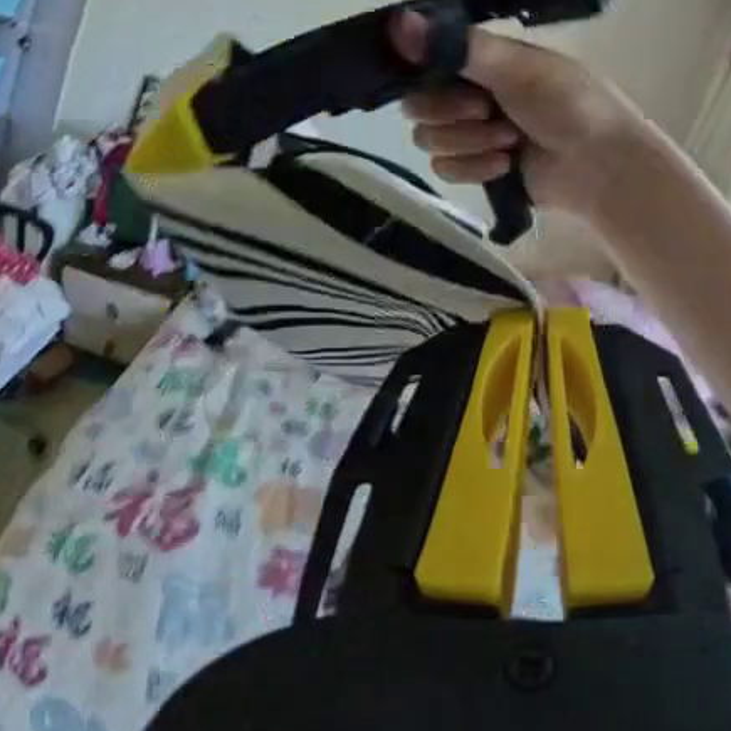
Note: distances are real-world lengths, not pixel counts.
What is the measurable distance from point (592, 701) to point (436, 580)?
29mm

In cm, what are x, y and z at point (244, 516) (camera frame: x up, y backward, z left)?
(-38.2, -121.8, 32.6)

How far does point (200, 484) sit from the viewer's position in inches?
50.23

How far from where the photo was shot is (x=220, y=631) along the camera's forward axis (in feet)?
3.012

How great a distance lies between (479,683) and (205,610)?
1.085 m

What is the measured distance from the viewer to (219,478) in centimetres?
132.1

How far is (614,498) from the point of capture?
68 mm

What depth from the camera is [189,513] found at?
3.867 feet

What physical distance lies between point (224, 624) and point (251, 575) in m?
0.146

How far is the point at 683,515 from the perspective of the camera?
6.1 centimetres

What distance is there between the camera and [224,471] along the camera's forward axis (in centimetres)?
134.8

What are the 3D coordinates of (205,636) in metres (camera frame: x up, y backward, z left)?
(-0.540, -0.898, 0.362)

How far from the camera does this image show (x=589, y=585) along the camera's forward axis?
59 millimetres

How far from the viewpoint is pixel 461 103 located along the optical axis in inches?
6.72

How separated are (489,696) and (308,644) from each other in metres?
0.024

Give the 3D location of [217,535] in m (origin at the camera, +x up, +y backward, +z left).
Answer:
(-0.408, -1.145, 0.380)

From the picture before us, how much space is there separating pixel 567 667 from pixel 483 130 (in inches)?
7.50
